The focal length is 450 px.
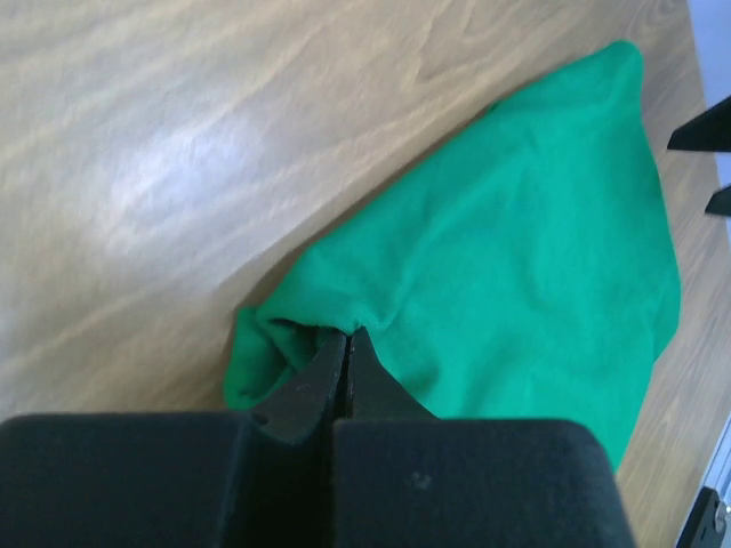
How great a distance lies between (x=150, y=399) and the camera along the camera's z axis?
0.454 ft

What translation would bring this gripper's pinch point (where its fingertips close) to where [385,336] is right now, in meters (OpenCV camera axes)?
(0.012, 0.005, 0.021)

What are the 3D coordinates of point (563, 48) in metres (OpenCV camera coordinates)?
(0.114, -0.136, 0.259)

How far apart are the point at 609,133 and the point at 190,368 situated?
9.93 inches

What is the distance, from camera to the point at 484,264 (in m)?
0.206

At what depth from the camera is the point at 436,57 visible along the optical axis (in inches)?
7.91

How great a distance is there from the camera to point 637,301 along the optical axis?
10.80 inches

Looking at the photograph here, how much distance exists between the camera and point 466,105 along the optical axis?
0.701ft

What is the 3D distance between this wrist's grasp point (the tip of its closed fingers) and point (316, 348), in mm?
13

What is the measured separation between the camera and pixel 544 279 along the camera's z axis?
231 millimetres

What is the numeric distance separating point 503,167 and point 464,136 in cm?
2.2

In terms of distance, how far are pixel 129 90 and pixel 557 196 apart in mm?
200

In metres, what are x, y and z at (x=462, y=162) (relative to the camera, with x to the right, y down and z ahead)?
(0.040, -0.050, 0.191)

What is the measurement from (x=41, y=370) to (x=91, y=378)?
1.2cm

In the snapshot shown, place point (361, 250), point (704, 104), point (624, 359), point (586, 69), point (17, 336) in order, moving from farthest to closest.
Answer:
point (704, 104), point (624, 359), point (586, 69), point (361, 250), point (17, 336)

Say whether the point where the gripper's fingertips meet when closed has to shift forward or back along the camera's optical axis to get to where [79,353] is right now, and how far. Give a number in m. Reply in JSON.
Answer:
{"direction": "back", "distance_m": 0.023}

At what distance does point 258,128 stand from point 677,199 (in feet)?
1.200

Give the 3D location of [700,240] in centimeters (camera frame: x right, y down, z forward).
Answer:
(30.5, -3.7, 40.6)

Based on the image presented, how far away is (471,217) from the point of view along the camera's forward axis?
0.195 meters

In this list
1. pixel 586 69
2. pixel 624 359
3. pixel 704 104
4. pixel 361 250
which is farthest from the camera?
pixel 704 104

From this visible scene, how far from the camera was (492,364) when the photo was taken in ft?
0.675

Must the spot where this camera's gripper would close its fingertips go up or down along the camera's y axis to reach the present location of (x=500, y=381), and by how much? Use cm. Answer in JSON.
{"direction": "down", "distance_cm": 3.0}

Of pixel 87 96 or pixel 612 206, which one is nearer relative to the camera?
pixel 87 96

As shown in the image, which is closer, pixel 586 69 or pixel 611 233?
pixel 586 69

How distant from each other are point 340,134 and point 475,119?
8.1 cm

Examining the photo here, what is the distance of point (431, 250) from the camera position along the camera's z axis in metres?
0.184

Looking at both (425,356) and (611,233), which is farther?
(611,233)
